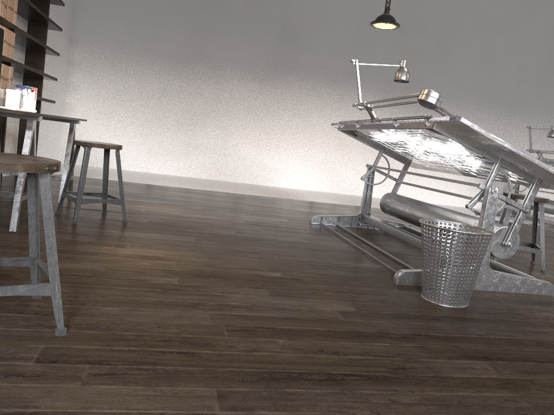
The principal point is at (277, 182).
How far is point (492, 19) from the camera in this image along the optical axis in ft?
26.1

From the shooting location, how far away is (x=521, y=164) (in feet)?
8.56

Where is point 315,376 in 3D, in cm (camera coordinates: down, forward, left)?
(57, 141, -11)

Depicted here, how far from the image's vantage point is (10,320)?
1520 mm

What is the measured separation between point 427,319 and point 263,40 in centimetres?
597

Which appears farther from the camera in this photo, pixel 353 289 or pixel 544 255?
pixel 544 255

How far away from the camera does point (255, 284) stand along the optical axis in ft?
7.35

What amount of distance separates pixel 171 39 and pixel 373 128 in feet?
15.2

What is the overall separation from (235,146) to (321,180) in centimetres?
148

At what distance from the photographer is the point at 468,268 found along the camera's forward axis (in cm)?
223

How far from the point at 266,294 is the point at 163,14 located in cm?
588

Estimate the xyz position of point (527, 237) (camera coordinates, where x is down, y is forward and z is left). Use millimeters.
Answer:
(599, 5215, -2724)

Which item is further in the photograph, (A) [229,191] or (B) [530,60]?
(B) [530,60]

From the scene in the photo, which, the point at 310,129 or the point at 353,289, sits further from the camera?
the point at 310,129

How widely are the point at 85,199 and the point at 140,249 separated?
733 mm

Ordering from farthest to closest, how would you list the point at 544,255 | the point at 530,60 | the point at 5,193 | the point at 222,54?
the point at 530,60
the point at 222,54
the point at 544,255
the point at 5,193

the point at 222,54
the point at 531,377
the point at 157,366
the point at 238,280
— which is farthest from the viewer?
the point at 222,54

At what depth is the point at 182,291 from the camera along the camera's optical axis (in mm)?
2007

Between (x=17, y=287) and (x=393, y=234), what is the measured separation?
2806mm

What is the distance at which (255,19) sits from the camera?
23.7 ft

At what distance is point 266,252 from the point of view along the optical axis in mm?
2909

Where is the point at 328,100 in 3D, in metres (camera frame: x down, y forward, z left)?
(-1.30, 7.56, -0.82)

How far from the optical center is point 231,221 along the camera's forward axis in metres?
3.82
